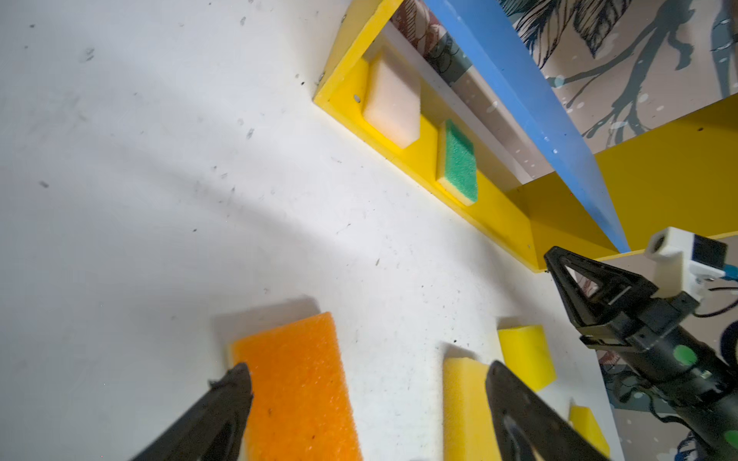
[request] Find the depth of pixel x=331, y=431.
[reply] 17.4cm
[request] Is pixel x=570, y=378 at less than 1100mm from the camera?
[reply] yes
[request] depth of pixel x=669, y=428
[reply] 53.2cm
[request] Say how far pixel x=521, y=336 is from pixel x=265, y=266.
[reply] 33.8cm
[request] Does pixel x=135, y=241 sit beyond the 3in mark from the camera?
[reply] yes
